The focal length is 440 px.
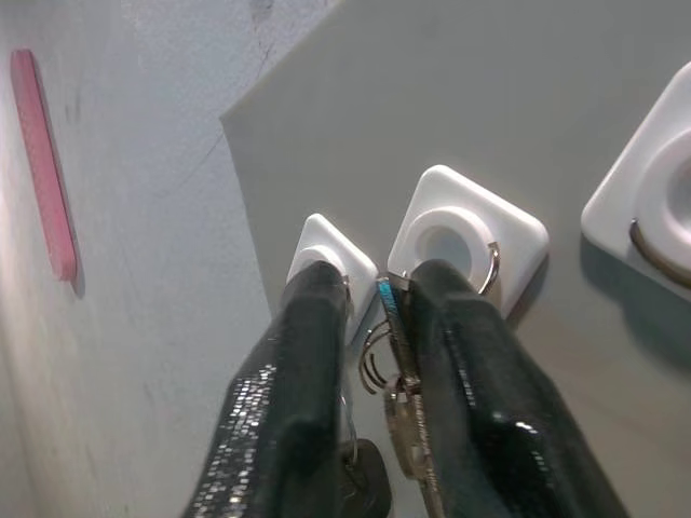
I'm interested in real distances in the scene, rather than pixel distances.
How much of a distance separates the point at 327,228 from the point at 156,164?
17.9 centimetres

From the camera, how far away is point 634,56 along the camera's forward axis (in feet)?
0.277

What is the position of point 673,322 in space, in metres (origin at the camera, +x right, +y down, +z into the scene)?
(0.064, 0.013, 0.085)

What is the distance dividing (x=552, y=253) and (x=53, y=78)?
0.517 m

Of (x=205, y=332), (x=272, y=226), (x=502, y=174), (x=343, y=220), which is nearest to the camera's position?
(x=502, y=174)

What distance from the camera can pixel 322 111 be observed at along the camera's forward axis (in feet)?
0.509

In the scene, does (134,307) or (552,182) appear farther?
(134,307)

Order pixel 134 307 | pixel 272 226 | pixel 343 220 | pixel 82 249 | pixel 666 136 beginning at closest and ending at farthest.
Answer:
pixel 666 136, pixel 343 220, pixel 272 226, pixel 134 307, pixel 82 249

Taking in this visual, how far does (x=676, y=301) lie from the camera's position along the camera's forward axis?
3.35 inches

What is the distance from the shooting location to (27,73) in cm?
47.3

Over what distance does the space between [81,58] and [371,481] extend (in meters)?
0.400

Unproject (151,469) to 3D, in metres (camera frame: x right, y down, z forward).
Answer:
(-0.173, 0.193, 0.389)

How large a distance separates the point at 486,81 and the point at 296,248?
0.305ft

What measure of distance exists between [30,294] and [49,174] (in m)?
0.330

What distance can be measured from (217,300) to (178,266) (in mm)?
54

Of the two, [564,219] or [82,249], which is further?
[82,249]

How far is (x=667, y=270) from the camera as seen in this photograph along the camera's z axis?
82mm

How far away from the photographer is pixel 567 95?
0.094m

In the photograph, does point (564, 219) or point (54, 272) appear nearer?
point (564, 219)

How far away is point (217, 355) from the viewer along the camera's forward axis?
0.254 metres

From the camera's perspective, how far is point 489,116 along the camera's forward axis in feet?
0.354

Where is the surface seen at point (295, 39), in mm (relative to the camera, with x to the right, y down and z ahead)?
(-19, -80, 163)

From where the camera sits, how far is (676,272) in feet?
0.267
